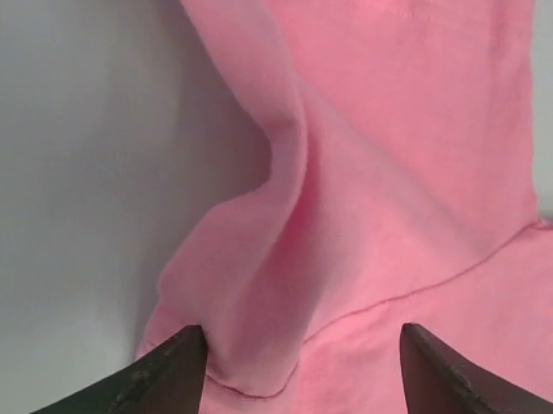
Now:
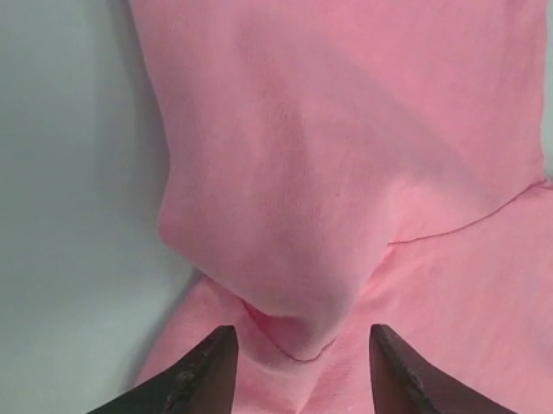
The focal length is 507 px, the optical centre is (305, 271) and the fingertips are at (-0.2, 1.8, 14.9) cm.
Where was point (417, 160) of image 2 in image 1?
[406, 211]
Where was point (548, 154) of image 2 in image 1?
[541, 194]
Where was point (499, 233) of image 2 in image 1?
[495, 277]
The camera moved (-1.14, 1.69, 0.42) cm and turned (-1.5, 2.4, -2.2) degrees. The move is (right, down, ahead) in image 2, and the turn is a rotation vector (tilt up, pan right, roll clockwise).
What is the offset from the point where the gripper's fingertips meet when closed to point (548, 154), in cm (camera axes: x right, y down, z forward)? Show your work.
In image 1: (541, 194)
Lens distortion: small
Without the rotation = (541, 194) rotated by (1.5, -2.4, 2.2) degrees = (520, 191)
Disparity in y = 191 - 154 = 37 px
Pixels from centre = 191 - 271 = -80 px
Depth = (focal length · move down - pixels from centre · move ahead) / disparity = (507 · 1.69 - (-80) · 0.42) / 37 = (856.83 - (-33.6)) / 37 = 890.43 / 37 = 24.1 cm
Right of the camera = (x - centre x) · depth / focal length = (548 - 305) · 24.1 / 507 = 11.6 cm
Down from the camera = (y - centre y) · depth / focal length = (154 - 271) · 24.1 / 507 = -5.6 cm
From the fingertips = (right, down, depth) - fingertips = (11.6, -5.6, 24.1) - (-0.2, 1.8, 14.9) = (11.8, -7.4, 9.2) cm
Is that point where the fingertips would close? no
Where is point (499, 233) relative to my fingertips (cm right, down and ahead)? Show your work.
In image 1: (495, 277)
Lens distortion: small
Without the rotation = (495, 277) rotated by (1.5, -2.4, 2.2) degrees = (471, 271)
Disparity in y = 271 - 233 = 38 px
Pixels from centre = 271 - 271 = 0 px
Depth = (focal length · move down - pixels from centre · move ahead) / disparity = (507 · 1.69 - 0 · 0.42) / 38 = (856.83 - 0) / 38 = 856.83 / 38 = 22.5 cm
Right of the camera = (x - centre x) · depth / focal length = (499 - 305) · 22.5 / 507 = 8.6 cm
Down from the camera = (y - centre y) · depth / focal length = (233 - 271) · 22.5 / 507 = -1.7 cm
From the fingertips = (right, down, depth) - fingertips = (8.6, -1.7, 22.5) - (-0.2, 1.8, 14.9) = (8.8, -3.5, 7.6) cm
Is that point where the fingertips would close? no
